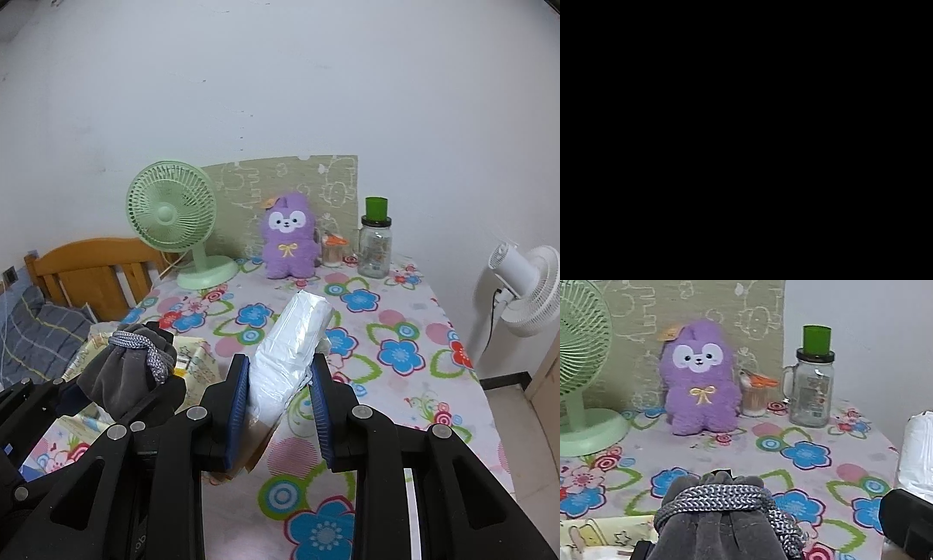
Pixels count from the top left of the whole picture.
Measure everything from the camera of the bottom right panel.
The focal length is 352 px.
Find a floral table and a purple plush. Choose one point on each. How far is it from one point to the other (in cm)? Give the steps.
Floral table: at (832, 461), depth ≈ 54.2 cm
Purple plush: at (698, 378), depth ≈ 60.7 cm
Offset in the image plane ≈ 26.1 cm
Depth offset = 60.7 − 54.2 = 6.5 cm
Total distance = √(offset in the image plane² + depth offset²) = √(26.1² + 6.5²) = 26.9 cm
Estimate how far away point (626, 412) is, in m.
0.736
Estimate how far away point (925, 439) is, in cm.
12.6
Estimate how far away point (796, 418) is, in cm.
65.6
